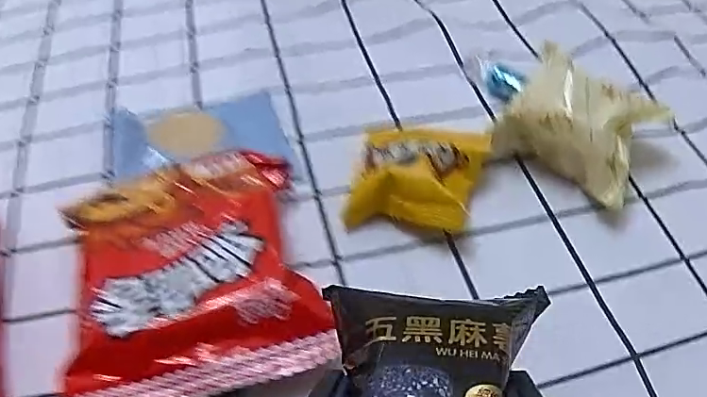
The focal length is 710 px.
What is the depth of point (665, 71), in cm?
38.1
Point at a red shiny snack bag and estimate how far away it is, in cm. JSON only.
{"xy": [193, 306], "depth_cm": 22.6}
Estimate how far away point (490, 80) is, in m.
0.362
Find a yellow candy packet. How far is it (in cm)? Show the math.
Pixel: (419, 174)
Edges: (355, 176), (475, 182)
Span in pixels = √((475 − 355)² + (182 − 176)²) = 120 px
Real span ≈ 5.1 cm
Depth = focal length × real span / span in pixels = 710 × 5.1 / 120 = 30.2 cm
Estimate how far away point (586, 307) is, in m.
0.272
